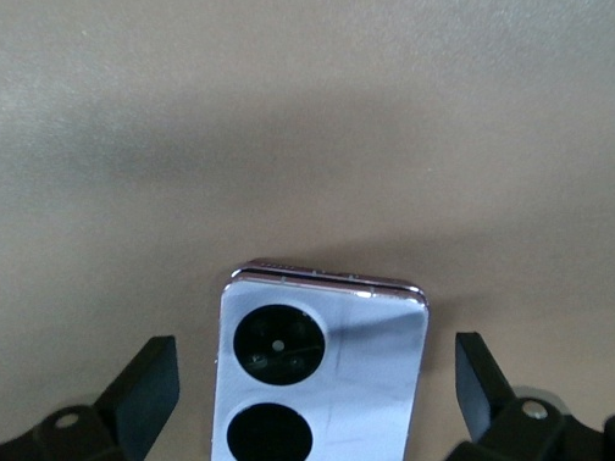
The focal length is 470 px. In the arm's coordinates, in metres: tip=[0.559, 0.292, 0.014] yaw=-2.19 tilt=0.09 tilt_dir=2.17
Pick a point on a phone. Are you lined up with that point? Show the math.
Phone: pixel (320, 357)
Spot straight below the gripper: (317, 340)
Gap right in the image ~ 0.001 m
Gap up in the image ~ -0.007 m
Image right, in the arm's axes = (cos(yaw), sin(yaw)) = (cos(-2.19), sin(-2.19)) = (-0.580, -0.814)
Image up, in the arm's axes = (-sin(yaw), cos(yaw)) = (0.814, -0.580)
Move = gap right * image right + gap up * image up = 0.001 * (-0.580, -0.814) + (-0.007) * (0.814, -0.580) = (-0.006, 0.003) m
Target = tip + move = (0.559, 0.292) + (-0.006, 0.003) = (0.553, 0.295) m
Length of the move = sqrt((-0.006)**2 + 0.003**2) = 0.007 m
Lined up (within 0.02 m)? 0.007 < 0.02, so yes
